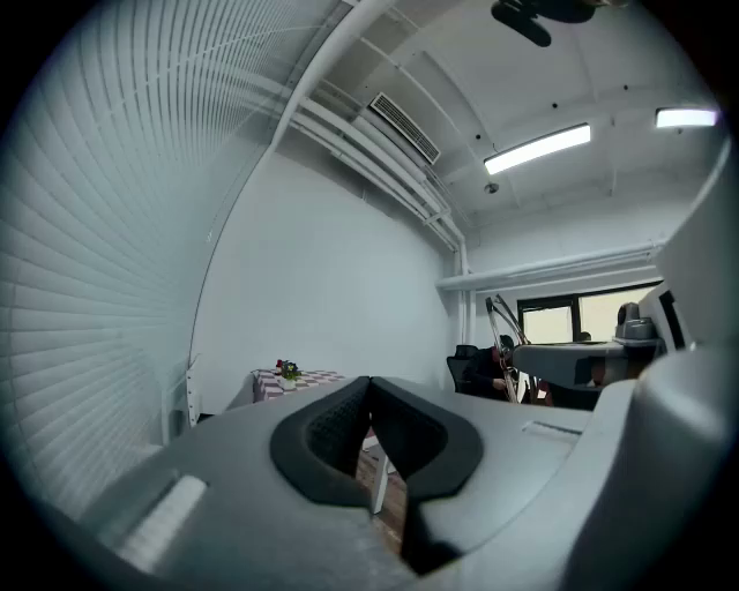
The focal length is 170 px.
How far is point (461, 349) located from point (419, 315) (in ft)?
2.336

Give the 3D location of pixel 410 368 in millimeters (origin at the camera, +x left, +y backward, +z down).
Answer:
(-540, -2152, 964)

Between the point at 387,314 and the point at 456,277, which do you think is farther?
the point at 456,277

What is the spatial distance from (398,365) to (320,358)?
103.7 cm

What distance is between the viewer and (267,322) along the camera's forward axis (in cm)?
116.4

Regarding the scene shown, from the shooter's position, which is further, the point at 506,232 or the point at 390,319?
the point at 506,232

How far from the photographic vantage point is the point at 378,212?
2.064 meters

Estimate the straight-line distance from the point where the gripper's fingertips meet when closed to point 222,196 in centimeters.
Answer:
104.0

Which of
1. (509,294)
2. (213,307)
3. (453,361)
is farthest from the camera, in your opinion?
(509,294)

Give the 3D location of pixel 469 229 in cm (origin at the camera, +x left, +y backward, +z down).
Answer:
(-183.2, -282.8, -121.2)

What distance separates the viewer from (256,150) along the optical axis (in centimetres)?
82.7

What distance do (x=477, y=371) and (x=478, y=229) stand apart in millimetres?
2473

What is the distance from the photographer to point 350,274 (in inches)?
66.79

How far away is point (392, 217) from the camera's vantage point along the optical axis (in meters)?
2.236

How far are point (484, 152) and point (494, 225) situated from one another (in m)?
1.370

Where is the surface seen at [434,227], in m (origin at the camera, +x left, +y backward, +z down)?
(-0.980, -2.426, -1.009)

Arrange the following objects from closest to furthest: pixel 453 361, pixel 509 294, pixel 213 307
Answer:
pixel 213 307
pixel 453 361
pixel 509 294

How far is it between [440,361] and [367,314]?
174.9 cm

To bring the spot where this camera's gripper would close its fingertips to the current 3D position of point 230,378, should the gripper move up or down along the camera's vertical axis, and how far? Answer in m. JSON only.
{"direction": "down", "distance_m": 0.515}

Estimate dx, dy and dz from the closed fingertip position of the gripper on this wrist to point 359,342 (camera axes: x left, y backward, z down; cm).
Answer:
(10.1, -157.2, 41.1)

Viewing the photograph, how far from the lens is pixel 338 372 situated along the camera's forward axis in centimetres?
145.7

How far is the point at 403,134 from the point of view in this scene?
1.285 m

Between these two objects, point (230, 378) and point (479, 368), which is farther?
point (479, 368)

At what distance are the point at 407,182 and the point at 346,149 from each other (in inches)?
29.17

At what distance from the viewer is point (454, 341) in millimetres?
2853

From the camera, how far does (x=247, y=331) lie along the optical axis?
3.508ft

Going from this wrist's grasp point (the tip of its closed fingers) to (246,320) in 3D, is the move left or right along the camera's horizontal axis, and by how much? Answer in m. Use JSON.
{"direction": "left", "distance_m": 0.865}
